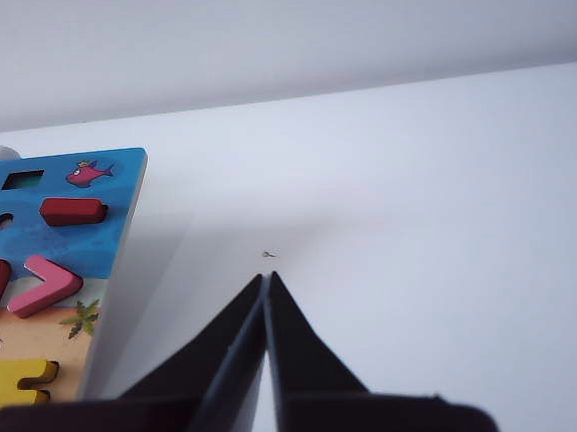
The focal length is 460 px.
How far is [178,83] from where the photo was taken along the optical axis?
1.863 ft

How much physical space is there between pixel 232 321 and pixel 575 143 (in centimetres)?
37.1

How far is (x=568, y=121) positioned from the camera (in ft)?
1.286

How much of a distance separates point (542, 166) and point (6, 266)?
36.3 centimetres

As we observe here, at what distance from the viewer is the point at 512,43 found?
1.663ft

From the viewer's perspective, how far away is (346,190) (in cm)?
35.4

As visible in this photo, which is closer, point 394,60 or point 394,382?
point 394,382

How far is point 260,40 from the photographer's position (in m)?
0.527

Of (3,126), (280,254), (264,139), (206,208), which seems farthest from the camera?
(3,126)

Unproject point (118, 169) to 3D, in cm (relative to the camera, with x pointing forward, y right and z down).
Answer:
(29.0, -10.8, -3.0)

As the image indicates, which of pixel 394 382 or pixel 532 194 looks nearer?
pixel 394 382

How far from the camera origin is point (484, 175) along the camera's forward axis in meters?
0.344

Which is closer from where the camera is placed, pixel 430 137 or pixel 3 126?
pixel 430 137

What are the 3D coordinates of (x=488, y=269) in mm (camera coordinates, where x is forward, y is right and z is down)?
(263, 114, 31)

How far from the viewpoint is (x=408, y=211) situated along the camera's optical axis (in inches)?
12.59

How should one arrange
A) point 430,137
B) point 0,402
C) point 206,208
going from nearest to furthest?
point 0,402 → point 206,208 → point 430,137

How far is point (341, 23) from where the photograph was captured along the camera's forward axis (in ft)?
1.667

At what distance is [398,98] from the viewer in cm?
49.1

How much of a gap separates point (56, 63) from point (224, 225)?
0.377 metres

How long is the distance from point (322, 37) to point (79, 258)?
38.2cm

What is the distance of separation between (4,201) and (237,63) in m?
0.332

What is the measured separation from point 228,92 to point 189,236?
29.3 cm

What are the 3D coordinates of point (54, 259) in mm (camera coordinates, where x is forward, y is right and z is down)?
(255, -129, 24)
